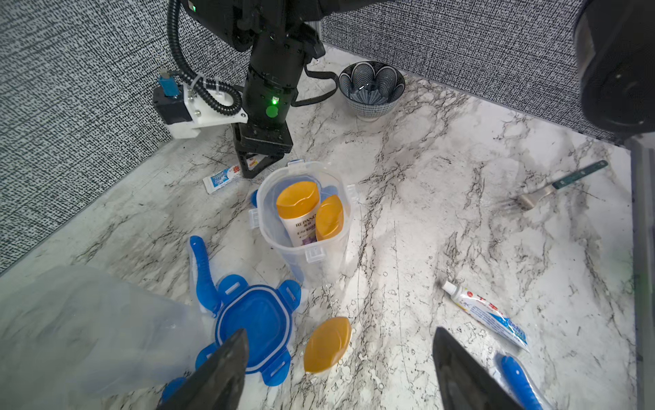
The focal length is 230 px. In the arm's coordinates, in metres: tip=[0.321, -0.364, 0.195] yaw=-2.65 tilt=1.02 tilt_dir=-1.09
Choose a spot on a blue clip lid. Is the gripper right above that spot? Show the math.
Blue clip lid: pixel (255, 319)
Spot straight below the gripper: (334, 346)
Error right in the image ≈ -0.091 m
Error up in the image ≈ 0.031 m
Image right, in the arm's axes = (cos(yaw), sin(yaw)) = (cos(-2.65), sin(-2.65)) = (-0.882, -0.472)
Image up, in the arm's axes = (-sin(yaw), cos(yaw)) = (0.472, -0.882)
Move = error right · image right + error up · image up = -0.091 · (-0.882, -0.472) + 0.031 · (0.472, -0.882) = (0.095, 0.016) m
Target = tip + move = (0.321, -0.364) + (0.095, 0.016) = (0.416, -0.348) m
Distance to move = √(0.095² + 0.016²) = 0.096 m
Lined up (within 0.02 m)? 0.096 ≥ 0.02, so no
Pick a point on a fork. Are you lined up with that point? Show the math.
Fork: pixel (552, 186)
Spot straight below the gripper: (334, 346)
Error right in the image ≈ 0.333 m
Error up in the image ≈ 0.201 m
Image right, in the arm's axes = (cos(yaw), sin(yaw)) = (cos(-2.65), sin(-2.65)) = (-0.882, -0.472)
Image up, in the arm's axes = (-sin(yaw), cos(yaw)) = (0.472, -0.882)
Move = error right · image right + error up · image up = 0.333 · (-0.882, -0.472) + 0.201 · (0.472, -0.882) = (-0.199, -0.334) m
Target = tip + move = (0.321, -0.364) + (-0.199, -0.334) = (0.122, -0.698) m
Distance to move = √((-0.199)² + (-0.334)²) = 0.389 m
Lined up (within 0.02 m)? 0.389 ≥ 0.02, so no
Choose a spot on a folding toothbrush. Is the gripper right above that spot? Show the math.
Folding toothbrush: pixel (202, 269)
Spot straight below the gripper: (334, 346)
Error right in the image ≈ -0.162 m
Error up in the image ≈ 0.082 m
Image right, in the arm's axes = (cos(yaw), sin(yaw)) = (cos(-2.65), sin(-2.65)) = (-0.882, -0.472)
Image up, in the arm's axes = (-sin(yaw), cos(yaw)) = (0.472, -0.882)
Move = error right · image right + error up · image up = -0.162 · (-0.882, -0.472) + 0.082 · (0.472, -0.882) = (0.182, 0.004) m
Target = tip + move = (0.321, -0.364) + (0.182, 0.004) = (0.503, -0.360) m
Distance to move = √(0.182² + 0.004²) = 0.182 m
Lined up (within 0.02 m)? 0.182 ≥ 0.02, so no
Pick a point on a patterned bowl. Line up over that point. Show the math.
Patterned bowl: pixel (371, 89)
Spot straight below the gripper: (334, 346)
Error right in the image ≈ 0.072 m
Error up in the image ≈ 0.397 m
Image right, in the arm's axes = (cos(yaw), sin(yaw)) = (cos(-2.65), sin(-2.65)) = (-0.882, -0.472)
Image up, in the arm's axes = (-sin(yaw), cos(yaw)) = (0.472, -0.882)
Move = error right · image right + error up · image up = 0.072 · (-0.882, -0.472) + 0.397 · (0.472, -0.882) = (0.124, -0.384) m
Target = tip + move = (0.321, -0.364) + (0.124, -0.384) = (0.445, -0.748) m
Distance to move = √(0.124² + (-0.384)²) = 0.404 m
Lined up before moving (within 0.02 m)? 0.404 ≥ 0.02, so no
